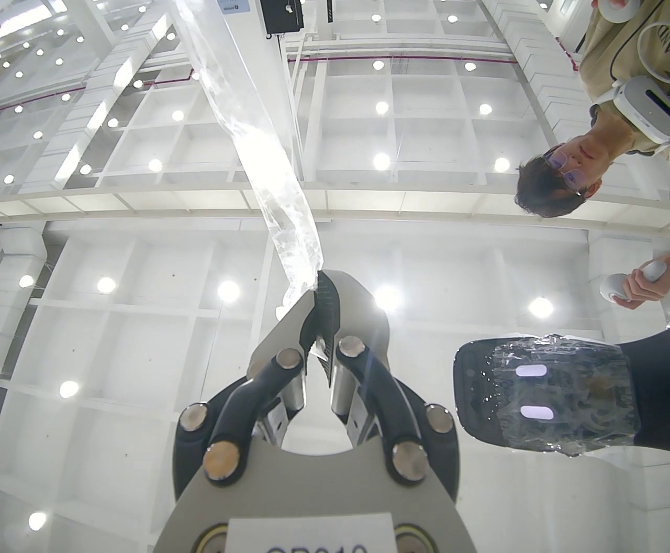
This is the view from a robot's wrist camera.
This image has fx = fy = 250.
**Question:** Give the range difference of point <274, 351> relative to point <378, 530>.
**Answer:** 4.2 centimetres

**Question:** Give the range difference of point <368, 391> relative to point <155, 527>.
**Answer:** -302.4 centimetres

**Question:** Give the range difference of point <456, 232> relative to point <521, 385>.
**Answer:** 316.9 centimetres

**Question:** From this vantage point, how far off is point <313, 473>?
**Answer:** 5.7 centimetres

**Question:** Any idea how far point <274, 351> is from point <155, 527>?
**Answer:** 491.3 centimetres

